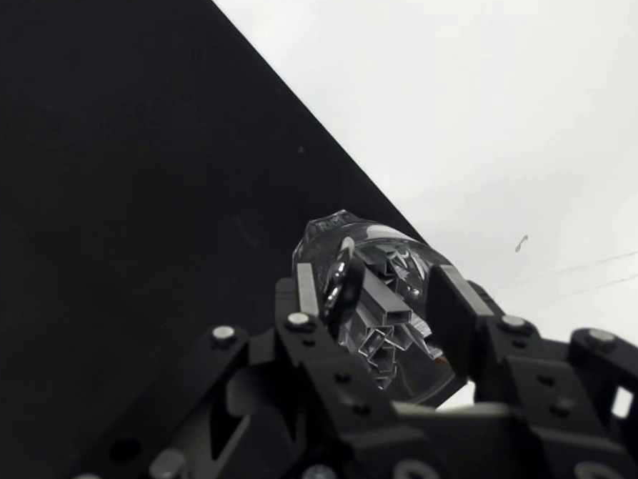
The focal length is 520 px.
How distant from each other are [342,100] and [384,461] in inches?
11.05

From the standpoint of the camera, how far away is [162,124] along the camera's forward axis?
319 mm

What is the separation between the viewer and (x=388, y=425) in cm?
8.7

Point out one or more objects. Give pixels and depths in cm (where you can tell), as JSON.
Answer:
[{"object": "drinking glass", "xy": [322, 238]}, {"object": "grey square tubes", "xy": [387, 304]}, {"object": "black mat", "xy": [79, 194], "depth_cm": 32.3}]

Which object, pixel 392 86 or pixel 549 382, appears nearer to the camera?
pixel 549 382

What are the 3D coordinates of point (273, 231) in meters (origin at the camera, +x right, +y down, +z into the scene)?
(-0.031, -0.005, 0.343)

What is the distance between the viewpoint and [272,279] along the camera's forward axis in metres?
0.350

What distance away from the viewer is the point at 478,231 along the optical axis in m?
0.362

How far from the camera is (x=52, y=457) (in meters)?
0.364

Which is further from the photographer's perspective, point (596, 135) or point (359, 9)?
point (596, 135)

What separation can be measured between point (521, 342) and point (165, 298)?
26.7 cm

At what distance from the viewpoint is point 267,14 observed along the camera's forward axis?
31.3cm

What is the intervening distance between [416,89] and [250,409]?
0.876 ft

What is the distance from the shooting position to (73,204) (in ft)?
1.062

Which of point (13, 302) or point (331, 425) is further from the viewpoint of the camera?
point (13, 302)

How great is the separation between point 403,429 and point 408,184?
10.81 inches

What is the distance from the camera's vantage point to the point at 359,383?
0.320ft

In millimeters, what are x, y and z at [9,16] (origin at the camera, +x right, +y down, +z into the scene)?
(-182, -131, 295)
